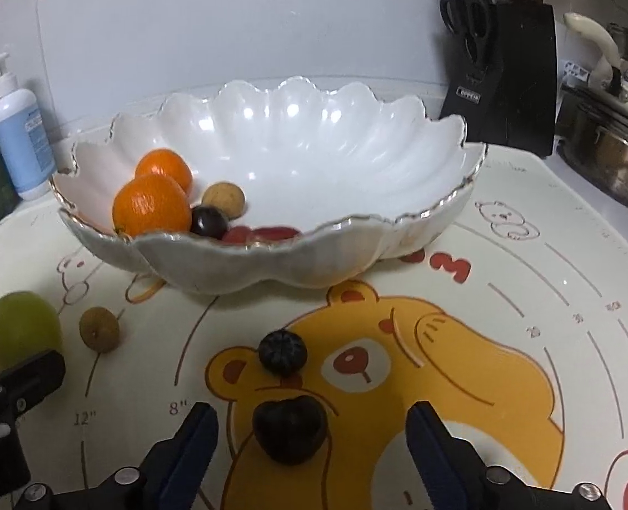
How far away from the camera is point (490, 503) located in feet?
0.18

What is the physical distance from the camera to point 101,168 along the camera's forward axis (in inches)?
8.61

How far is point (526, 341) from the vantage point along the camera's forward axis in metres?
0.16

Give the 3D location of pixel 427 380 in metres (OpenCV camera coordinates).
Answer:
(0.053, 0.056, 0.144)

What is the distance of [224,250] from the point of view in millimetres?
114

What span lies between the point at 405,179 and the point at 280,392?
18.6 cm

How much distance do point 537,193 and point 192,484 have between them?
1.291 feet

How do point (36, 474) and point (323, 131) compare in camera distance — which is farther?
point (323, 131)

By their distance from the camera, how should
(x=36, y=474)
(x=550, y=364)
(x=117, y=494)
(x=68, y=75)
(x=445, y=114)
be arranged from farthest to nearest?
(x=445, y=114)
(x=68, y=75)
(x=550, y=364)
(x=36, y=474)
(x=117, y=494)

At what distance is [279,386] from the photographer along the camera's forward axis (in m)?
0.14

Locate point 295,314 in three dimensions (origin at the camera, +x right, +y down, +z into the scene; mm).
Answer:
(-9, 30, 174)

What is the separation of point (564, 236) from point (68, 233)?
0.44 meters

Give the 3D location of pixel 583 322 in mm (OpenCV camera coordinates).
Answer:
(181, 36, 175)

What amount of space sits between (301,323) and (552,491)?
13.5 centimetres

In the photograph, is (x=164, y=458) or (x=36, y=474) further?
(x=36, y=474)

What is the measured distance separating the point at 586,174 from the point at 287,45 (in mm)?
459

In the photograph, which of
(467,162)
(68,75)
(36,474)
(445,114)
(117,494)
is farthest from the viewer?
(445,114)

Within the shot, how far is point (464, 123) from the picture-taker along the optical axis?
8.72 inches

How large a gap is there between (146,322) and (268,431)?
3.95 inches

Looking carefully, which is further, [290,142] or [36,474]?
[290,142]

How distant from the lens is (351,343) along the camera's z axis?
0.526 ft

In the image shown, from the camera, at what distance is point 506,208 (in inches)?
10.95

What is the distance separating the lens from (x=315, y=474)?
11.0 centimetres
